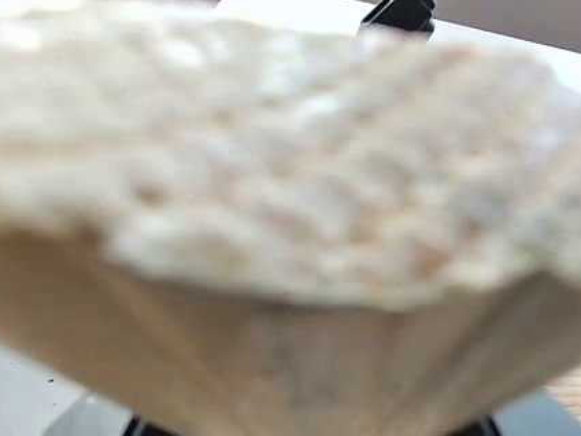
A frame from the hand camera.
[INFO] camera range to the spot at 488,89: 48 mm.
[INFO] the spot at 140,292 z distance from camera: 40 mm.
[INFO] distance camera to the spot at 110,215: 38 mm.
[INFO] the spot at 514,102 camera depth: 47 mm.
[INFO] the spot at 426,91 ↔ the spot at 514,102 distance: 10 mm.
[INFO] distance camera to the spot at 62,169: 40 mm.
